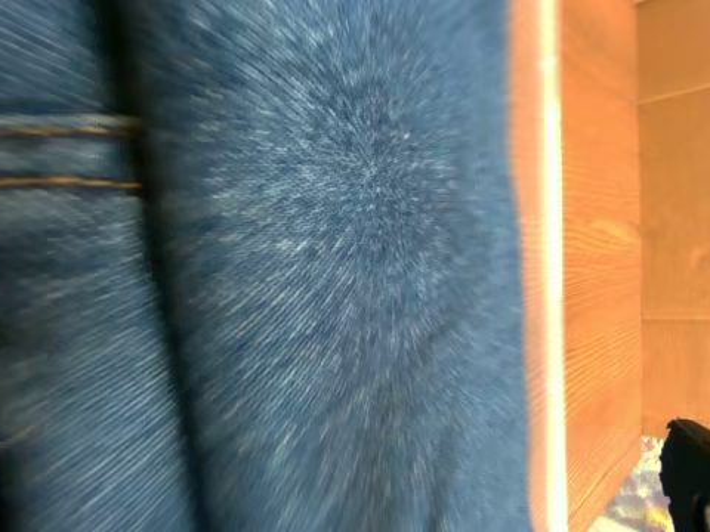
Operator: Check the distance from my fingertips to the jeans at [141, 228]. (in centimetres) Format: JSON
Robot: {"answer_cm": 18}
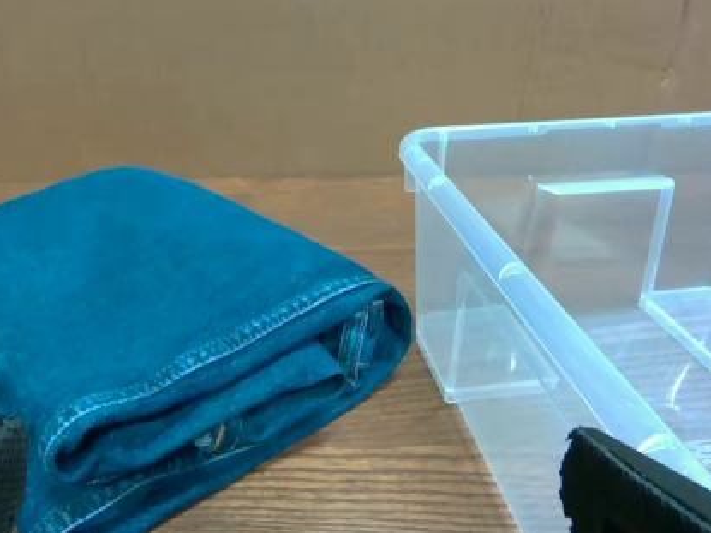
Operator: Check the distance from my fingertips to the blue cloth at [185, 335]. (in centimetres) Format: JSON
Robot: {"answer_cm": 20}
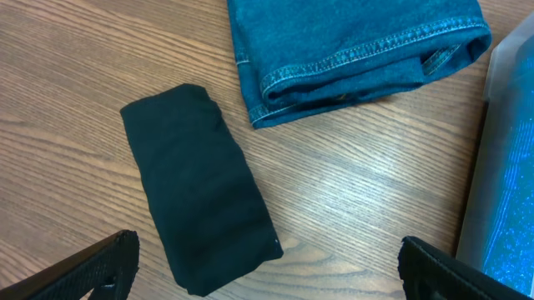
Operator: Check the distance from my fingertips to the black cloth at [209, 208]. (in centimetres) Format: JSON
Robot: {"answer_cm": 15}
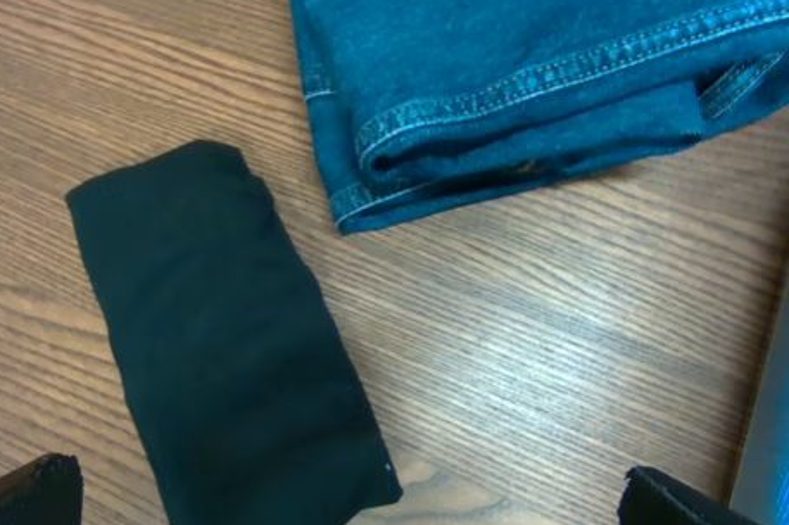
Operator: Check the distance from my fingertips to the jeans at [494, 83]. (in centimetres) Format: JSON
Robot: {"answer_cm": 18}
